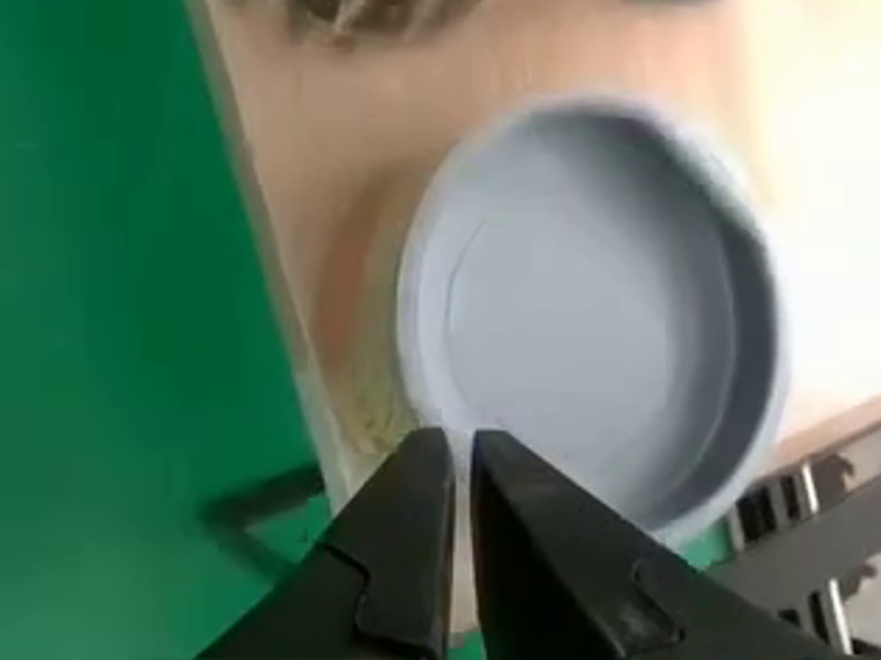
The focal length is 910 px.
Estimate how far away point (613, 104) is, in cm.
11.6
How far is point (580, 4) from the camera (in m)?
0.170
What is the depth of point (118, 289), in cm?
27.2
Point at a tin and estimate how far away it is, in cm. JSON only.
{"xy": [591, 303], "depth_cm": 12.0}
